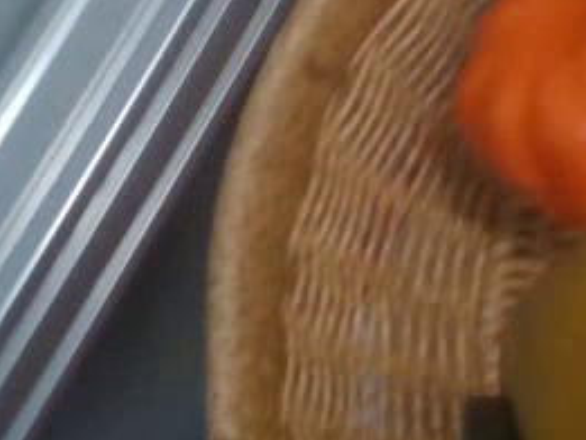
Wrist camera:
Input: depth of the spot at <456, 295>
Tell me briefly.
Output: Somewhere near 34.5 centimeters.
Input: So how far away from us is the spot at <288, 362> in this picture? Tell me briefly.
Output: 32.6 centimeters, roughly.
Input: Estimate, in the real 3D scene, the distance from the spot at <324, 378> to the spot at <456, 295>. Tell me briefly.
Output: About 4.2 centimeters, straight-line.
